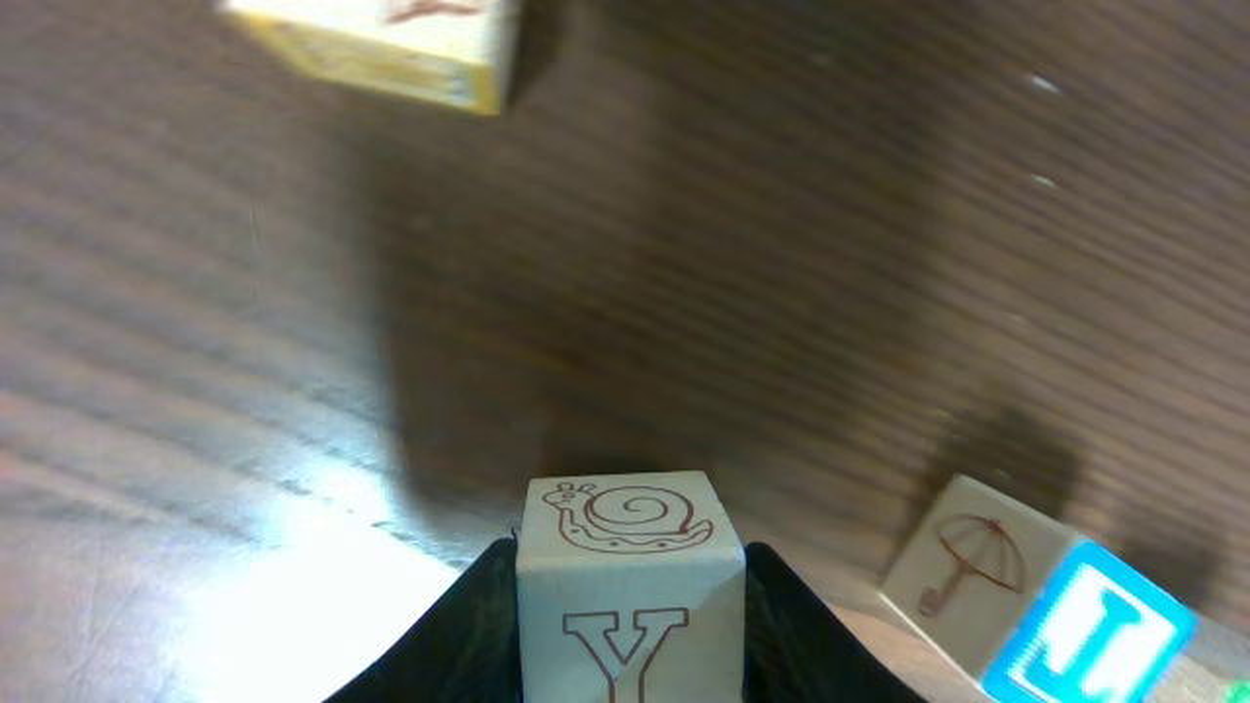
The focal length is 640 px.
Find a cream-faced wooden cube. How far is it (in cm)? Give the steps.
Location: (631, 563)
Opposite edges: (518, 587), (743, 587)
Size in pixels = 743 - 518 = 225 px
Physical size ≈ 2.9 cm
Distance = focal length · physical size / size in pixels = 640 · 2.9 / 225 = 8.2 cm
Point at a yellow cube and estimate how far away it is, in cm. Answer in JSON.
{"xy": [422, 49], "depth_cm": 7.3}
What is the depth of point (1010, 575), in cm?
10.5
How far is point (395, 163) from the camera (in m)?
0.102
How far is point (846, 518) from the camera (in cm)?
12.5
